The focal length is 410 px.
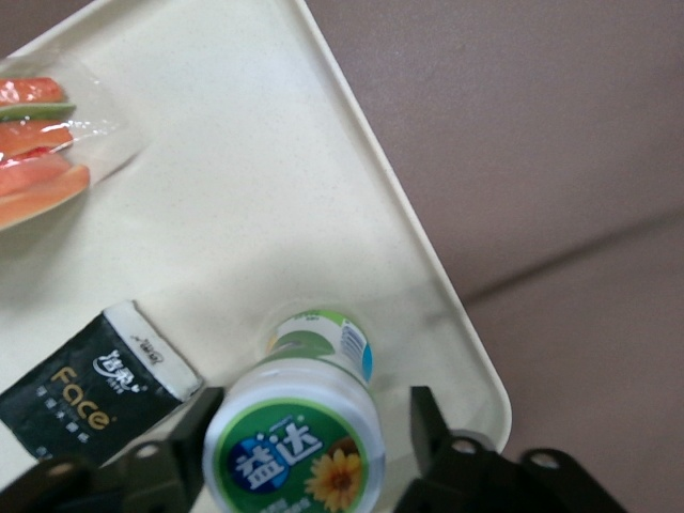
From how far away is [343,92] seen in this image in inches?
7.20

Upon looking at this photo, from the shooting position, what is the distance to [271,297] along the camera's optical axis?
19.8 cm

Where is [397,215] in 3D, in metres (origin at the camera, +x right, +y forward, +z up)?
(0.023, 0.190, 0.019)

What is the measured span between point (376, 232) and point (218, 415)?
0.107 meters

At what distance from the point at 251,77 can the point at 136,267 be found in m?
0.105

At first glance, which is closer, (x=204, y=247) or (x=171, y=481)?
(x=171, y=481)

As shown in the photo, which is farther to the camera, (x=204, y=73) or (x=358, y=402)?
(x=204, y=73)

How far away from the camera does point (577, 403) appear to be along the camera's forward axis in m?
0.204

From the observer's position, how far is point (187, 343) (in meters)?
0.204

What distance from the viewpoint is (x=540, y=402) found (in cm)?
20.5

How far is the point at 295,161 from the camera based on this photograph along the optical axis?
18.8cm

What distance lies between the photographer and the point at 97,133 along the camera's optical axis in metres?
0.186

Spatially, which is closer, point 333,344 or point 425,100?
point 333,344

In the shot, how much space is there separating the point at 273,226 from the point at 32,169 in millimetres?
101

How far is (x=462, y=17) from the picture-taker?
17.9cm

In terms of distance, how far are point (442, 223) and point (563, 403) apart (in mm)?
110

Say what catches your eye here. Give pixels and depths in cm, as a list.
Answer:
- green gum (293, 450): 11.4 cm
- cream tray (213, 192): 19.2 cm

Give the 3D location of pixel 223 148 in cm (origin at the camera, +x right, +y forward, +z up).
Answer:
(-5.6, 18.8, 5.0)
